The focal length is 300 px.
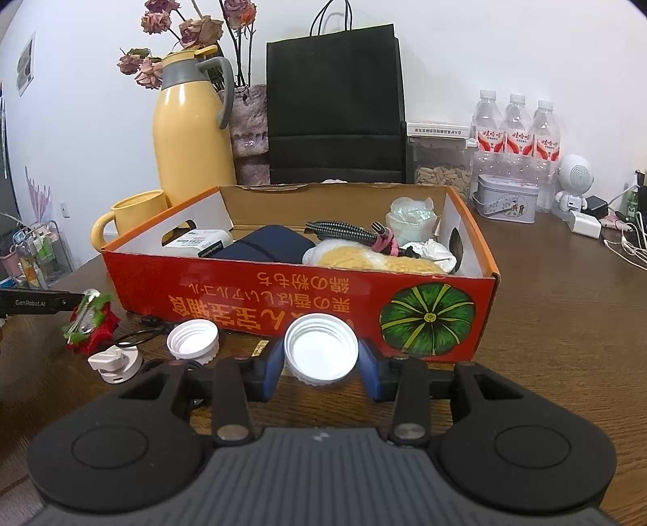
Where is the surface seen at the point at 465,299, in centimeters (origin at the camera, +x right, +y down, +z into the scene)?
(8.2, 1.6, 16.1)

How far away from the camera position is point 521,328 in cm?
21.2

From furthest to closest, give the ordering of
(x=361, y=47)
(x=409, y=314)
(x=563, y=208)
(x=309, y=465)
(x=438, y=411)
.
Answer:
1. (x=563, y=208)
2. (x=361, y=47)
3. (x=409, y=314)
4. (x=438, y=411)
5. (x=309, y=465)

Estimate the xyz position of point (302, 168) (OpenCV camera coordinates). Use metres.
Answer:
(-0.038, -0.192, 0.546)

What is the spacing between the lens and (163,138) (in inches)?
16.26

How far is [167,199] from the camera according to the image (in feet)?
1.501

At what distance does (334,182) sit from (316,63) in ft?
0.875

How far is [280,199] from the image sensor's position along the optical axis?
0.408m

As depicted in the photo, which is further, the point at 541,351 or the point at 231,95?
the point at 231,95

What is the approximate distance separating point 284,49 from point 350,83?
15.1cm

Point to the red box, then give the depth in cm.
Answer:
(307, 295), 18.8 cm

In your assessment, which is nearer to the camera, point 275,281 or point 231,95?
point 275,281

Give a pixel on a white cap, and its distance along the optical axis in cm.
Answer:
(322, 354), 13.2 cm

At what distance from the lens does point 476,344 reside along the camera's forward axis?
0.576 feet

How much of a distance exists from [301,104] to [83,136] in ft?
3.436

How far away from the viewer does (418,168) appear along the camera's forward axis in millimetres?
469

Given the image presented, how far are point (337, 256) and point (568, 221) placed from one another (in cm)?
49.3

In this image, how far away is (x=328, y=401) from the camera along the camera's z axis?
0.173 metres

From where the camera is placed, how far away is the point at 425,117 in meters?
0.523
